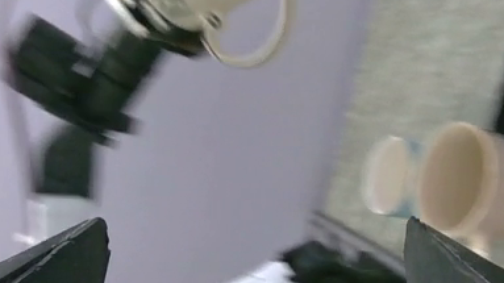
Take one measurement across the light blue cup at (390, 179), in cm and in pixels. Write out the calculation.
Actual size ≈ 8.1 cm
Opposite edges: (387, 215), (394, 137)
Size in pixels = √((394 - 387)² + (215 - 137)²) = 78 px
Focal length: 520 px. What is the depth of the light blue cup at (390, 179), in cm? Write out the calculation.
Distance from the camera = focal length × actual size / size in pixels = 520 × 8.1 / 78 = 54.0 cm
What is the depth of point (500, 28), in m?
0.579
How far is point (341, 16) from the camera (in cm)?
91.0
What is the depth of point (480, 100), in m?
0.588
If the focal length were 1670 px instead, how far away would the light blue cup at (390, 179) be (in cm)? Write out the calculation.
Distance from the camera = focal length × actual size / size in pixels = 1670 × 8.1 / 78 = 173.4 cm
